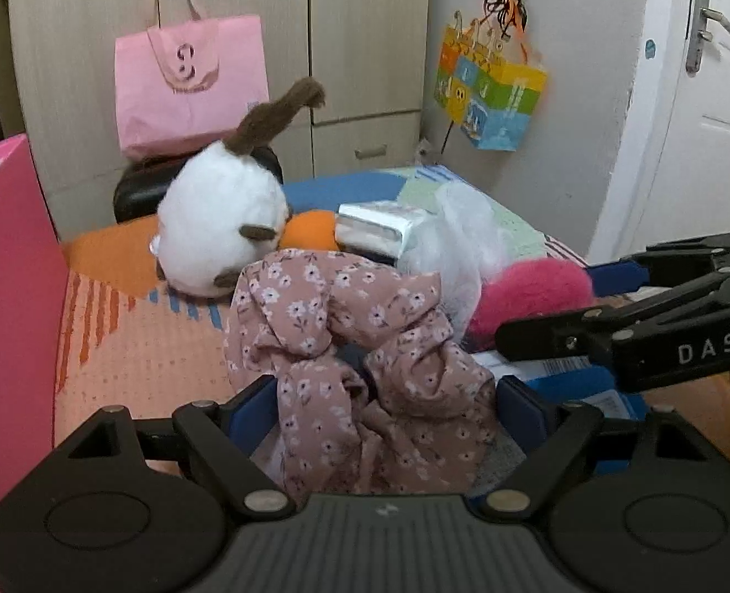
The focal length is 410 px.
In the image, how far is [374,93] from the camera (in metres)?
1.013

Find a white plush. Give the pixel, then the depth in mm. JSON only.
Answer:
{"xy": [219, 235], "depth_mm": 196}

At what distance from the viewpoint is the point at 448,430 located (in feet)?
0.411

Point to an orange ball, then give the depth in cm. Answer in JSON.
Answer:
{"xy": [311, 228], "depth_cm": 23.0}

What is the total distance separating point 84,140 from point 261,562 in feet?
3.217

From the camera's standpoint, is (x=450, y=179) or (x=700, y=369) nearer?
(x=700, y=369)

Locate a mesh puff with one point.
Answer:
(459,243)

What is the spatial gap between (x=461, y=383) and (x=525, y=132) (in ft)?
2.680

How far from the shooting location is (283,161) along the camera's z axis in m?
1.007

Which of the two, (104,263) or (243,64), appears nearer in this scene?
(104,263)

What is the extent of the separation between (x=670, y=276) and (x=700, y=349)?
0.348 ft

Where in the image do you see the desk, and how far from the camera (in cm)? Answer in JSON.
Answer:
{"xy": [119, 341], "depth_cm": 20.4}

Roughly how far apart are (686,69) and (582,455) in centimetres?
84.7

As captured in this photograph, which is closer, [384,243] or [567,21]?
[384,243]

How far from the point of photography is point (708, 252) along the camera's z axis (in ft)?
0.478

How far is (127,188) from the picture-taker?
0.684m

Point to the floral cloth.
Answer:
(357, 353)

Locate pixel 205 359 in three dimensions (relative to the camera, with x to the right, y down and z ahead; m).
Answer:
(-0.081, 0.032, 0.198)

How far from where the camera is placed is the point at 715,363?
86 millimetres

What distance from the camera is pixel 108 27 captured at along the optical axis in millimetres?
595

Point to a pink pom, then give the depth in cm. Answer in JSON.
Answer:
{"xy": [531, 295], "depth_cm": 17.8}

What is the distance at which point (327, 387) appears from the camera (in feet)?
0.411

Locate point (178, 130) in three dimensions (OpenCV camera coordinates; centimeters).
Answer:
(-36.2, -31.6, 69.2)
